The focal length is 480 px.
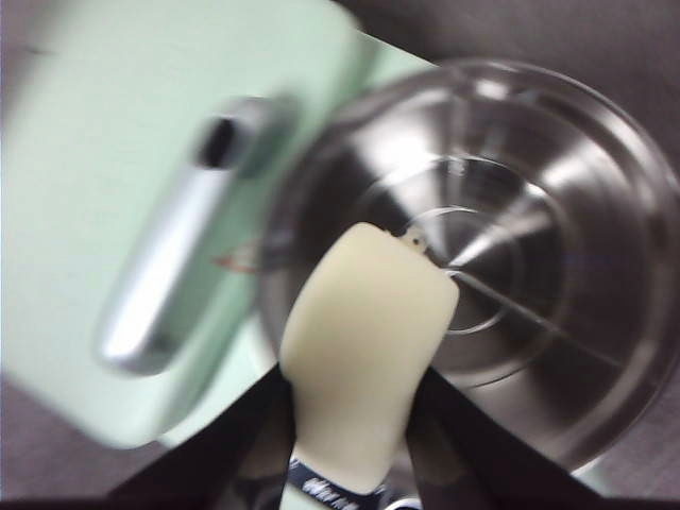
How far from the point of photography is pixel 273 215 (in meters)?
0.178

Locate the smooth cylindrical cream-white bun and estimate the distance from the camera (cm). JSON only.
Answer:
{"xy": [363, 351], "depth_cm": 9.8}

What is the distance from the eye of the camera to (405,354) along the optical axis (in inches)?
3.87

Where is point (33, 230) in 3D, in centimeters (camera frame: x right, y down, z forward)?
(-16.8, -1.3, 25.7)

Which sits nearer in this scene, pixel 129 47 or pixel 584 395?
pixel 584 395

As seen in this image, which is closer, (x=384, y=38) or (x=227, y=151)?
(x=227, y=151)

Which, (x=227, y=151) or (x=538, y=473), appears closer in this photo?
(x=538, y=473)

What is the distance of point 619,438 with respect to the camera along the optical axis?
16.3 centimetres

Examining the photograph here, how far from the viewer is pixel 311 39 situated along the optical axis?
9.23 inches

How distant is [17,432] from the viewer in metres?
0.366

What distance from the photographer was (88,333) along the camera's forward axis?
9.91 inches

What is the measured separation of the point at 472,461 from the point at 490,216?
16.8cm

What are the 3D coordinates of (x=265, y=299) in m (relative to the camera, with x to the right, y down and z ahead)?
(-0.031, 0.017, 0.180)

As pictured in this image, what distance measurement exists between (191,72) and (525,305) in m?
0.198

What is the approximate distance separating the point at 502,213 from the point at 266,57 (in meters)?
0.137

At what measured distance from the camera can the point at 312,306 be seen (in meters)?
0.101

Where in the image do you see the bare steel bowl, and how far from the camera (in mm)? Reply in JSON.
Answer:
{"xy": [498, 255], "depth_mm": 230}

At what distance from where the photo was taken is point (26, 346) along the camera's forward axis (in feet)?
0.855

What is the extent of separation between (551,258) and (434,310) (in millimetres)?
136
